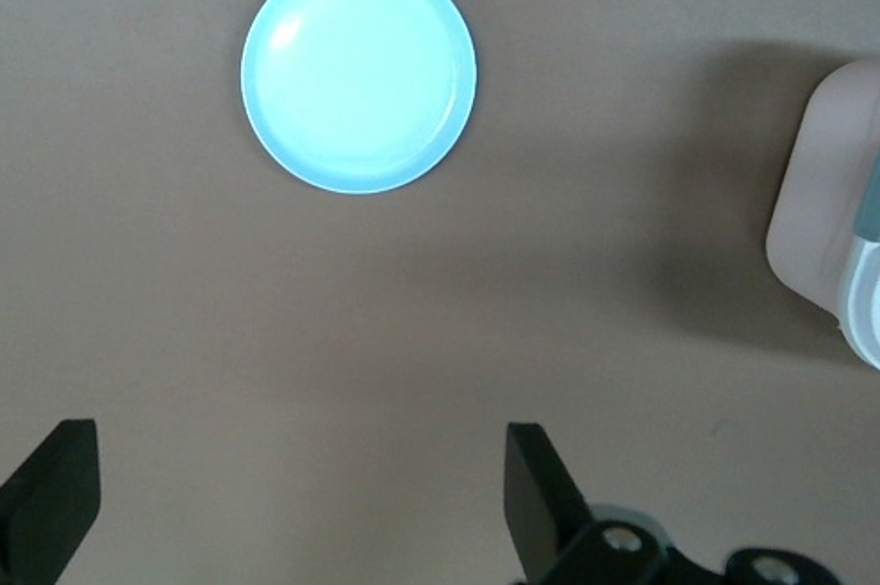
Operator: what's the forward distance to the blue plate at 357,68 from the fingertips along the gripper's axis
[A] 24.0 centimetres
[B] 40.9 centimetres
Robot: [B] 40.9 centimetres
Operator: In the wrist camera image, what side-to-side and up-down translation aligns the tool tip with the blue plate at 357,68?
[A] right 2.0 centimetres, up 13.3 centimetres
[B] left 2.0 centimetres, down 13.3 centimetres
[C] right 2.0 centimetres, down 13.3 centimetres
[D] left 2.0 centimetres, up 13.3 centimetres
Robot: [A] right 2.0 centimetres, up 13.3 centimetres
